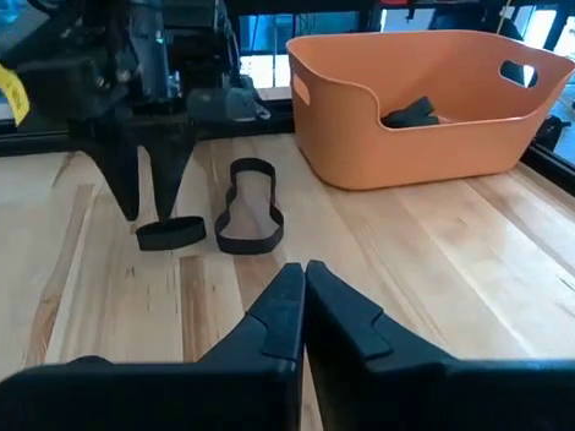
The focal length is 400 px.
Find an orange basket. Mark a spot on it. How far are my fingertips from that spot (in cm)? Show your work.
Where the fingertips would meet: at (307, 278), depth ≈ 10.9 cm
Orange basket: at (363, 74), depth ≈ 50.7 cm
Ahead = object depth - fingertip depth = 50.7 - 10.9 = 39.8 cm
Right of the fingertips ≈ 11.1 cm
Down from the fingertips ≈ -19.3 cm
Straight-line distance = √(ahead² + right² + down²) = √(39.8² + 11.1² + (-19.3)²) = 45.6 cm
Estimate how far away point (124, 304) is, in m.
0.291
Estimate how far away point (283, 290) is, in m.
0.084
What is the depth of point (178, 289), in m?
0.304
